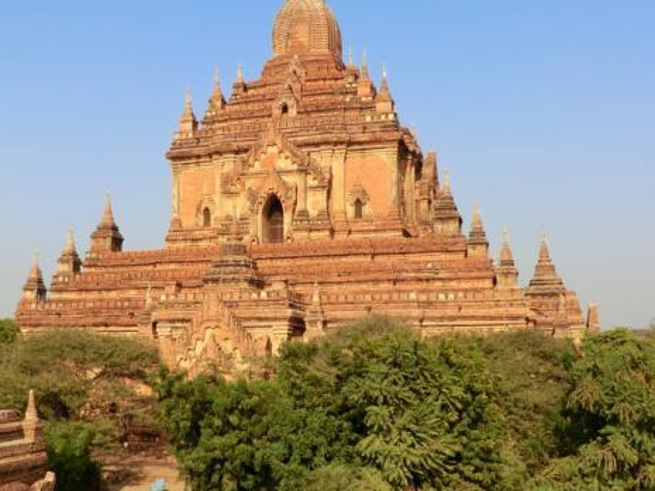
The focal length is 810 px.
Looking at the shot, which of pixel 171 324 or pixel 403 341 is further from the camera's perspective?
pixel 171 324

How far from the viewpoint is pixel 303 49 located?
158 ft

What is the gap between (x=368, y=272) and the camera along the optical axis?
34958 millimetres

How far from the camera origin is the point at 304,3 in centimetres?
4948

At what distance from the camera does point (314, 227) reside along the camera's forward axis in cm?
4101

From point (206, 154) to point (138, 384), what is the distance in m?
19.4

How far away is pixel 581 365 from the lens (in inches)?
718

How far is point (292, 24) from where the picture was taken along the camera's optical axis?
48923mm

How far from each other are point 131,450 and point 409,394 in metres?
12.3

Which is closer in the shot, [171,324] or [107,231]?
[171,324]

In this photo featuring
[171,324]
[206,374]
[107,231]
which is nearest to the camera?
[206,374]

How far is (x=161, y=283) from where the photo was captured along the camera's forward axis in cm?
3716

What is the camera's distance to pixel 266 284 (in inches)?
1414

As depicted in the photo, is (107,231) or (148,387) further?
(107,231)

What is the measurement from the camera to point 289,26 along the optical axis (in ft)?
161

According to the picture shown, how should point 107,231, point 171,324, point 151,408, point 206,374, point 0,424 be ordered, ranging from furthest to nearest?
1. point 107,231
2. point 171,324
3. point 151,408
4. point 206,374
5. point 0,424

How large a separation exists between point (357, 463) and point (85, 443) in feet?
24.6

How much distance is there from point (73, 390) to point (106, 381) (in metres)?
1.77

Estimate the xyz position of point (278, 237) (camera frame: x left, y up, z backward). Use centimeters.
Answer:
(268, 45, -4363)

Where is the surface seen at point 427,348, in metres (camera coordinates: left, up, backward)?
(-2.28, -2.37, -18.93)

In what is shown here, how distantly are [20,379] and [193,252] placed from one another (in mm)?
15612

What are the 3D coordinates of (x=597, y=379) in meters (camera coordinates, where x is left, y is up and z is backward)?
(-5.73, -2.86, -17.80)

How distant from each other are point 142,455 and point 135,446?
0.52 m
